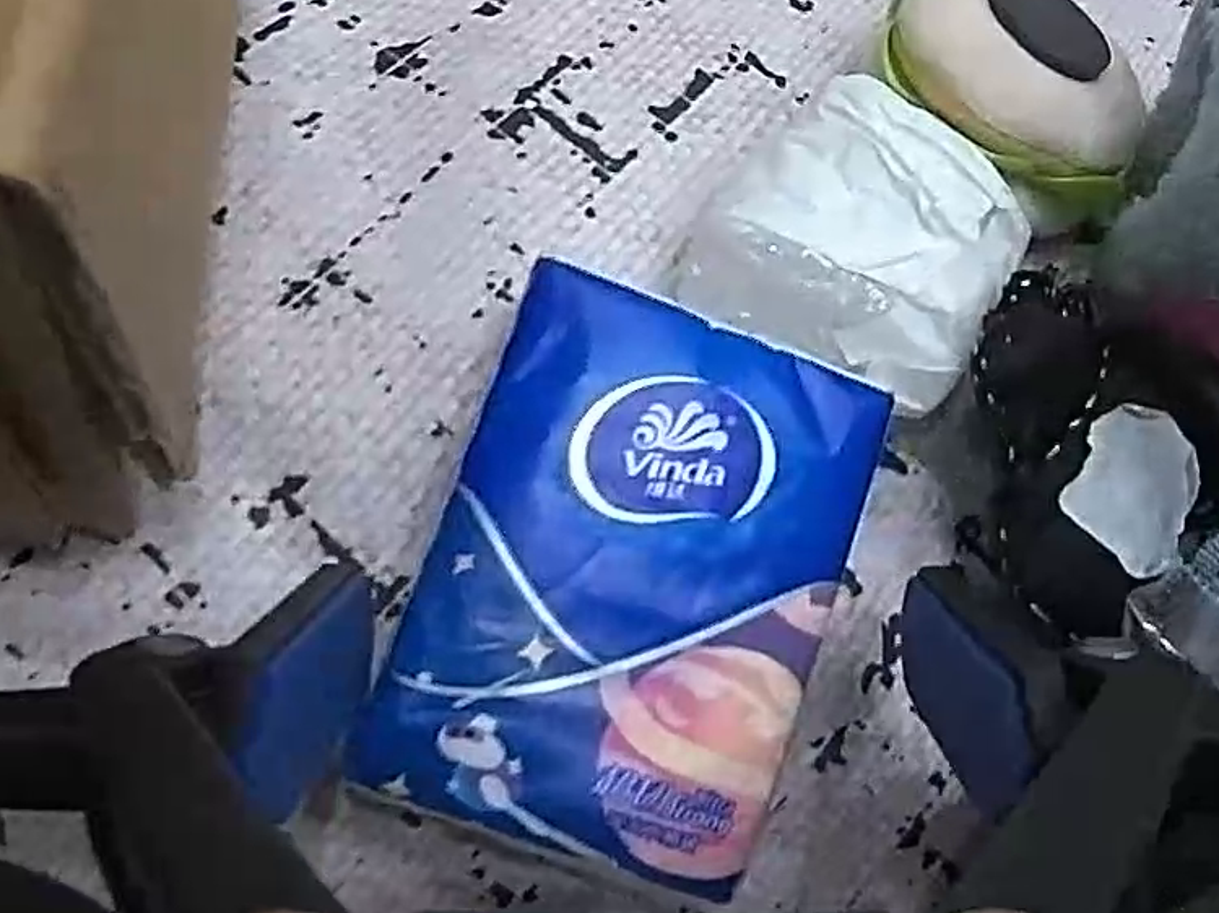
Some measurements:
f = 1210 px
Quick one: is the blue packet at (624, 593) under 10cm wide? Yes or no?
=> Yes
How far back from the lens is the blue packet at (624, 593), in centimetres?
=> 13.7
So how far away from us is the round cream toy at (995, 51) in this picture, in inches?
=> 7.2
